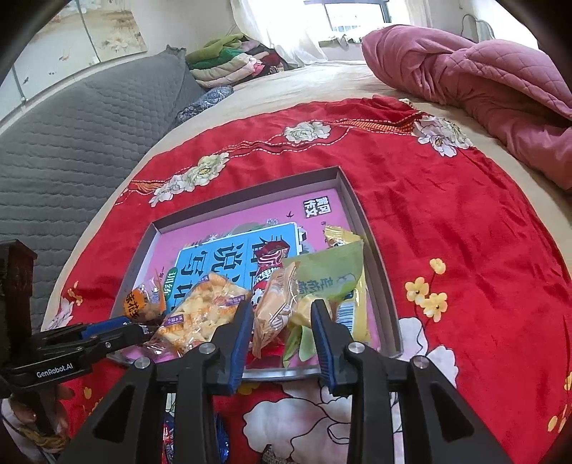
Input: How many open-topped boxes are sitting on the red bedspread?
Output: Just one
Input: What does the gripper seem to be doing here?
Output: It seems to be reaching toward a box of packaged items, perhaps to pick one up or put one in.
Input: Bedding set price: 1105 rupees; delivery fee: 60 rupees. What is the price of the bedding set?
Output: The bedding set is priced at 1105 rupees.
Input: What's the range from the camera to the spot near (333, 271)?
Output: Looks like 162 millimetres.
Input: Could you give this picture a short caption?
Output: A black gripper hovers near a grey-rimmed box of assorted packages on a bed with a red floral cover.
